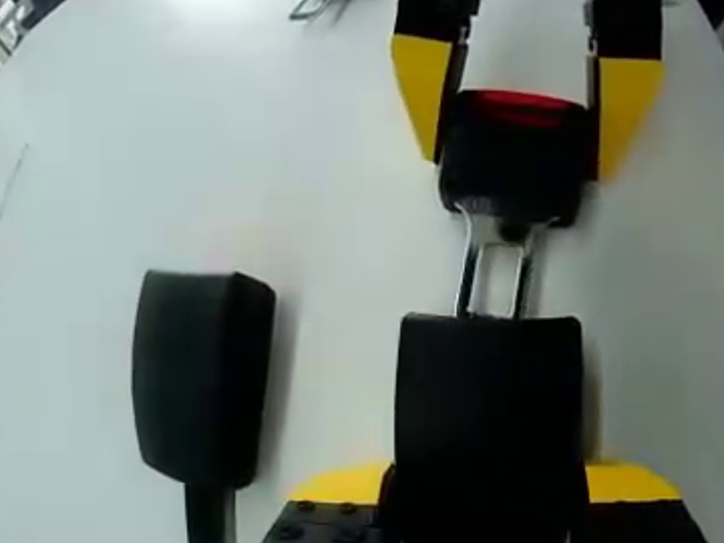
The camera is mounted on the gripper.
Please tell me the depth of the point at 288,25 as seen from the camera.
22 cm
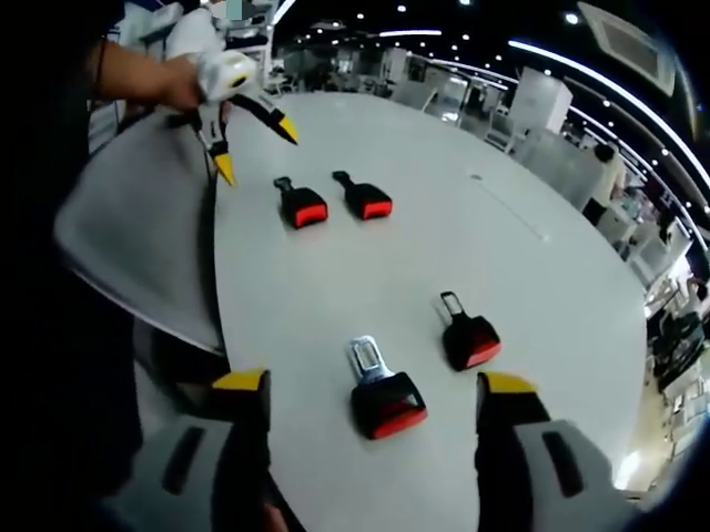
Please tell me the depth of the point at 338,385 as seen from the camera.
18 cm
